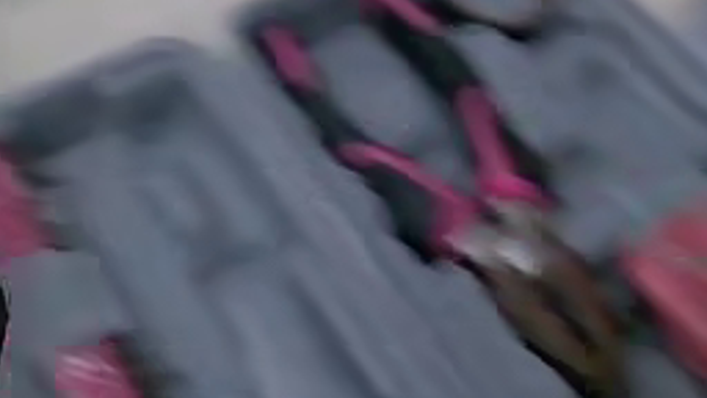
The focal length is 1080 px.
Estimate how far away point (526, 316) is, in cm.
28.6
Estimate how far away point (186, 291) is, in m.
0.299
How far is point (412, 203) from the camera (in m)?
0.309
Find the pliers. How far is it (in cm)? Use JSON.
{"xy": [492, 228], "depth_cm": 30.3}
